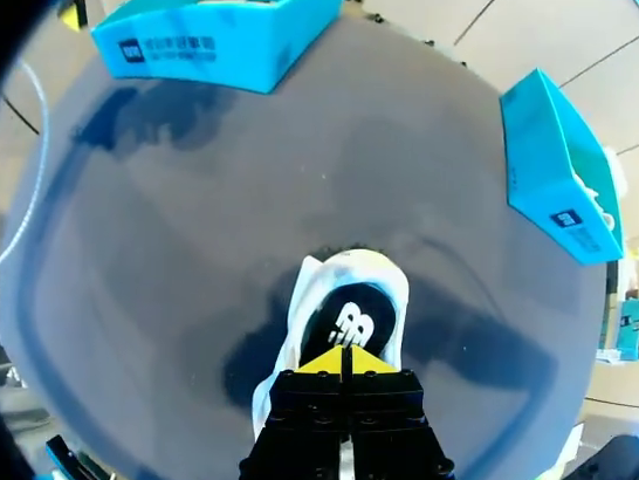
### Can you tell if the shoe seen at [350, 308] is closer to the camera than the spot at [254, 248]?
Yes.

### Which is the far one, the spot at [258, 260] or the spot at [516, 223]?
The spot at [516, 223].

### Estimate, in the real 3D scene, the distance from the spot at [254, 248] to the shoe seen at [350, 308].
0.129 meters.

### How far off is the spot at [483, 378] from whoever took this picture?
0.261 meters.

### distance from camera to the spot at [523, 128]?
0.300 meters.

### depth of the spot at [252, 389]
0.224 meters.

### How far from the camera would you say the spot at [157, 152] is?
0.258 meters.

